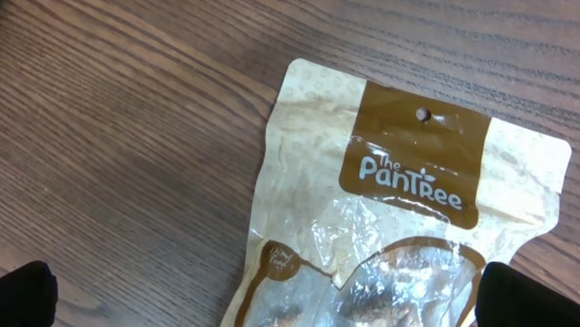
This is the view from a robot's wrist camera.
Which one is closer to the lens, pixel [484, 309] or pixel [308, 190], in this image?
a. pixel [308, 190]
b. pixel [484, 309]
b.
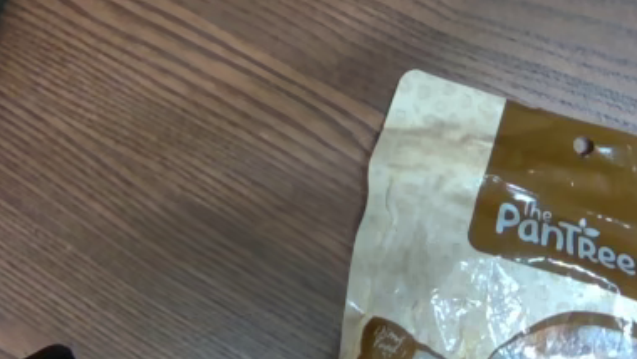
Which one is closer to the lens, pixel [156, 188] or pixel [619, 96], in this image?
a. pixel [156, 188]
b. pixel [619, 96]
b.
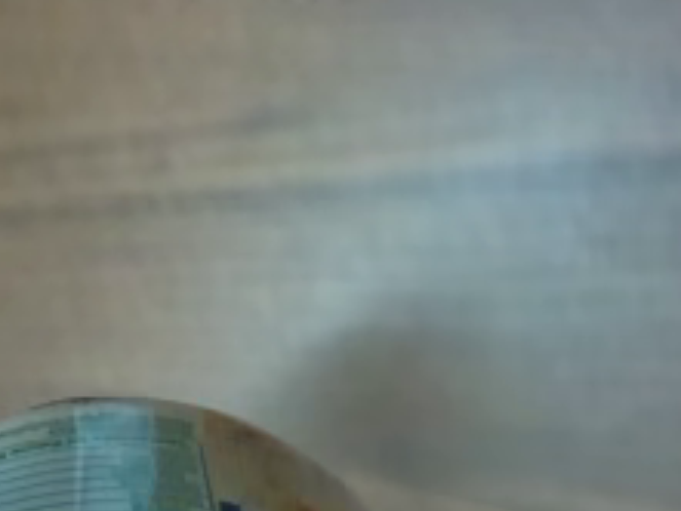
Which one is closer to the lens, pixel [331, 278] or pixel [60, 438], in this image?
a. pixel [331, 278]
b. pixel [60, 438]
b.
